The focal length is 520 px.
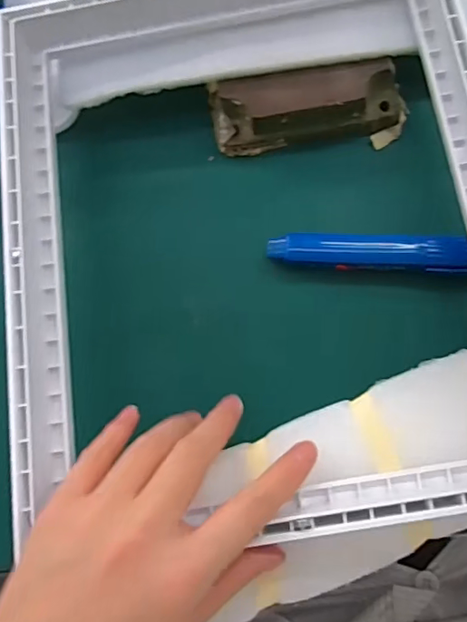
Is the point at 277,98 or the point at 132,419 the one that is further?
the point at 277,98

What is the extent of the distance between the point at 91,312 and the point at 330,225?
16.3cm

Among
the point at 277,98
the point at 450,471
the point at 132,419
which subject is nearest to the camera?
the point at 450,471

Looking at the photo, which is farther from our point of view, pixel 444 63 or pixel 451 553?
pixel 451 553

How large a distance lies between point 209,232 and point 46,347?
12.5 cm

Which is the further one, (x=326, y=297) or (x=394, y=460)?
(x=326, y=297)

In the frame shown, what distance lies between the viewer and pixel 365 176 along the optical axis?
1.121 ft

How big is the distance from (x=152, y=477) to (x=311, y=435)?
8.5 centimetres

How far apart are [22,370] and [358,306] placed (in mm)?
198

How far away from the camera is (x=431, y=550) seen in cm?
44.6

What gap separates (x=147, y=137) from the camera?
1.259ft

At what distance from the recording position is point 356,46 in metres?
0.320

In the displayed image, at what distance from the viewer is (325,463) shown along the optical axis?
27.0 cm

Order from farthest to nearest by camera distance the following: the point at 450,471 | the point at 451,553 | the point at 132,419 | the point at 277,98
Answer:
the point at 451,553, the point at 277,98, the point at 132,419, the point at 450,471

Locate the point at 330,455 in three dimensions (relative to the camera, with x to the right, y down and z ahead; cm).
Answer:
(5.2, 7.5, 27.1)

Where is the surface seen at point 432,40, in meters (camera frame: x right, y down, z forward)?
(0.121, -0.164, 0.299)

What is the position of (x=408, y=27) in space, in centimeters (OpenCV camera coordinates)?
(10.9, -17.7, 30.9)

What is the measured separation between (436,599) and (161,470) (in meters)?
0.315

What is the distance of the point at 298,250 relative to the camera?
1.053ft

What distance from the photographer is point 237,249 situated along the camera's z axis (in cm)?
34.8

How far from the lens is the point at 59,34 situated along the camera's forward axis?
33.2 cm

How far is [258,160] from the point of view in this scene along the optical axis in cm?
35.7

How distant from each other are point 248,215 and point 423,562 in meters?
0.334
